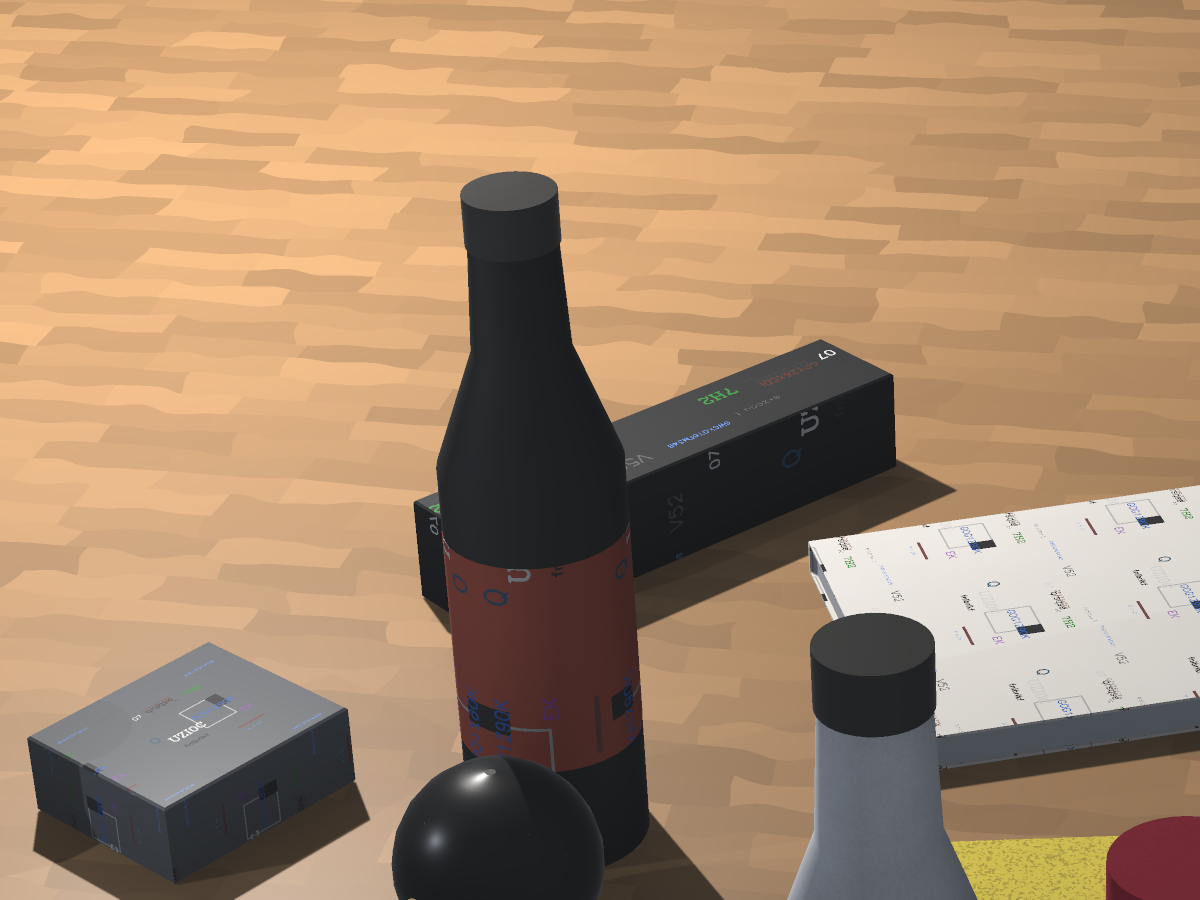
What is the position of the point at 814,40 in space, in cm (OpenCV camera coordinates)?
(10.5, -20.1, 189.9)

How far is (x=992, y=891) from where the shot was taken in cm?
117.9

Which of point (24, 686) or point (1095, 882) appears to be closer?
point (1095, 882)

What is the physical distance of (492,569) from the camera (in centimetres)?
121.2

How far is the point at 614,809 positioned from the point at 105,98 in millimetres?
737

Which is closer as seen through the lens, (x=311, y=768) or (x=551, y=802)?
(x=551, y=802)

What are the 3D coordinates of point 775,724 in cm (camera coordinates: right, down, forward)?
(6.1, 9.5, 133.7)

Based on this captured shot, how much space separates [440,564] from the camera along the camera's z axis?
55.56 inches

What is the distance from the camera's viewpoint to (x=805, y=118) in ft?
5.947

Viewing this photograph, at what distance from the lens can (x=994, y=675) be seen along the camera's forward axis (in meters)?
1.331

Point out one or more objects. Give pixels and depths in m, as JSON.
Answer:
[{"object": "bottle", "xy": [539, 524], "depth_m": 1.202}]

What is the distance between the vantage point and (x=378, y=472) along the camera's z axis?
59.92 inches

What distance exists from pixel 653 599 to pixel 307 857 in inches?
7.79

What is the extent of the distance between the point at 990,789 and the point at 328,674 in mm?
249

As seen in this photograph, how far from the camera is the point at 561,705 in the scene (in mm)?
1232

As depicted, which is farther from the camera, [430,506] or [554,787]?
[430,506]

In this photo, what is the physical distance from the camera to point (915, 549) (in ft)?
4.635

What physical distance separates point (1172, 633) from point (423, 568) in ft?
0.905
